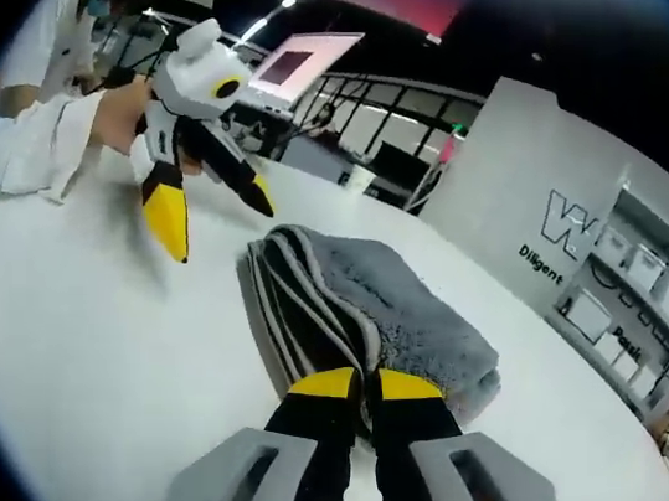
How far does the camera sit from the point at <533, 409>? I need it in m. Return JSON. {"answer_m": 0.206}
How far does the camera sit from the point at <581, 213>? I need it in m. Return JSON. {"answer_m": 1.605}
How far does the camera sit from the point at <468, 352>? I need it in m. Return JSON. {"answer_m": 0.145}
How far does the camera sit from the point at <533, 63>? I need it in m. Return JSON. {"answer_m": 1.588}
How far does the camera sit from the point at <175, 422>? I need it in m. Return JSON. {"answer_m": 0.086}
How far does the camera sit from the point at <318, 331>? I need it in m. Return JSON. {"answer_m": 0.146}
